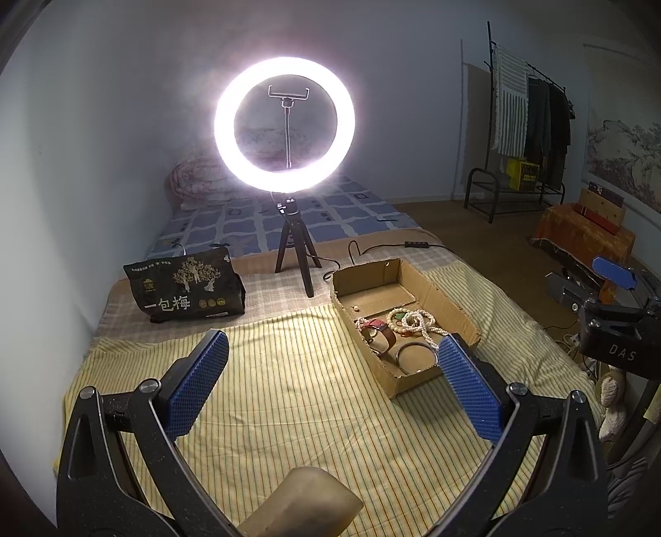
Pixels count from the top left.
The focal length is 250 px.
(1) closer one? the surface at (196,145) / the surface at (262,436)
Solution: The surface at (262,436)
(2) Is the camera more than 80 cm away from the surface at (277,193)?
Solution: No
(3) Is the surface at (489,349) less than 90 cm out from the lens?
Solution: Yes
